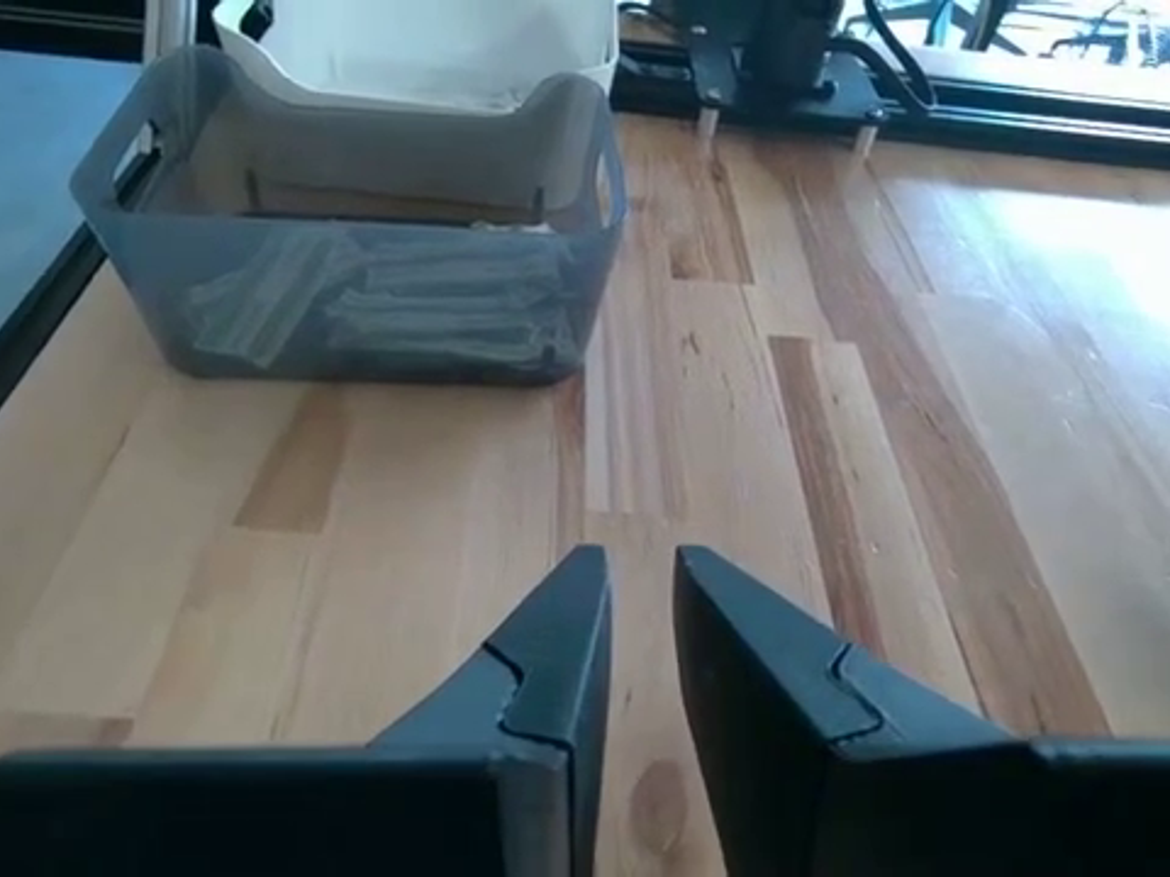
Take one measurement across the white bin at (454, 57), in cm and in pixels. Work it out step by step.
Actual size ≈ 18.7 cm
Edge pixels: (230, 56), (617, 56)
Size in pixels = 617 - 230 = 387 px
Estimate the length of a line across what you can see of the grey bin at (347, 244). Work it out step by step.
Actual size ≈ 18.8 cm
Edge pixels: (80, 203), (617, 241)
Size in pixels = √((617 - 80)² + (241 - 203)²) = 538 px
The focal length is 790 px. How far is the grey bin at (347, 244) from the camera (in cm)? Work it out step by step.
Depth = focal length · actual size / size in pixels = 790 · 18.8 / 538 = 27.6 cm
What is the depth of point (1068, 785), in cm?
3.5
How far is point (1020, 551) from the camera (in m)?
0.304
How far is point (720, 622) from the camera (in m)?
0.082
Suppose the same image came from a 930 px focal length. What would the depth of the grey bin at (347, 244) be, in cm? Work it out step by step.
Depth = focal length · actual size / size in pixels = 930 · 18.8 / 538 = 32.5 cm
